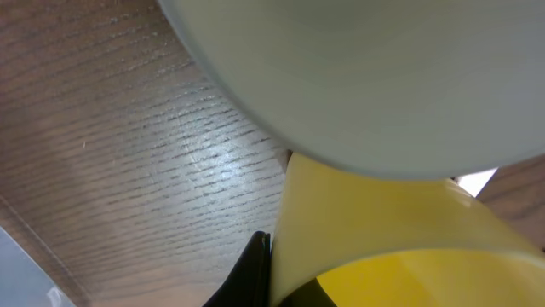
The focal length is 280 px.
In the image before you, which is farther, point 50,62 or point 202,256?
point 202,256

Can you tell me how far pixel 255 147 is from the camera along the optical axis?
13.4 centimetres

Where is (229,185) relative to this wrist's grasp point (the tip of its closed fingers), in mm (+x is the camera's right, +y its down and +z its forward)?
(-21, -18, 49)

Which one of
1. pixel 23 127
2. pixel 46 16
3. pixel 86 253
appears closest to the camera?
pixel 46 16

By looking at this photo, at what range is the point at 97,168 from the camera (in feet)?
0.443

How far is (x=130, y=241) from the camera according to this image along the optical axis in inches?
6.33

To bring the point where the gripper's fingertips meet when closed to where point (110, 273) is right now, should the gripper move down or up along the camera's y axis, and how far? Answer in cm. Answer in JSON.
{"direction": "down", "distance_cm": 4.2}

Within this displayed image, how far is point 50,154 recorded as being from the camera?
0.130m

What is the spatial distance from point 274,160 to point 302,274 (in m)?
0.080

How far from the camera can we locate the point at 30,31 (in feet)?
0.339

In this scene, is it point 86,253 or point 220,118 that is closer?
point 220,118

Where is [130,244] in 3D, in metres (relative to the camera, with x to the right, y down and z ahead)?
(-0.082, 0.054, 0.162)

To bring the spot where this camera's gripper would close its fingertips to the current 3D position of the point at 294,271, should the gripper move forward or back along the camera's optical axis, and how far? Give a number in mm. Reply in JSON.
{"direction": "back", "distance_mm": 30}

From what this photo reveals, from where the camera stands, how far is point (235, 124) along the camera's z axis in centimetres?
12.7

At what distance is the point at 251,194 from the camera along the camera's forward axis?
0.485ft

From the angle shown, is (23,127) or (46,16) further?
(23,127)

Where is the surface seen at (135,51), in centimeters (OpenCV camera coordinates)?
(-5.3, -4.0, 10.9)

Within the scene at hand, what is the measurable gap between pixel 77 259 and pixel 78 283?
0.024 m

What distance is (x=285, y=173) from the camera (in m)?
0.142

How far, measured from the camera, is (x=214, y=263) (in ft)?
0.571

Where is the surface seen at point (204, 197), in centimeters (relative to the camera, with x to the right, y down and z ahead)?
(-3.5, 2.4, 14.7)

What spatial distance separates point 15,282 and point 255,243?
0.182 meters

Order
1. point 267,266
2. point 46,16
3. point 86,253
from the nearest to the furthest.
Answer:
point 267,266 < point 46,16 < point 86,253

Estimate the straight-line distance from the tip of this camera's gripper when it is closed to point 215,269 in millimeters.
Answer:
99

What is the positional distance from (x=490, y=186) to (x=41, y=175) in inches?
9.35

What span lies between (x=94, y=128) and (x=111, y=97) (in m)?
0.018

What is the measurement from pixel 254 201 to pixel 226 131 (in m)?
0.044
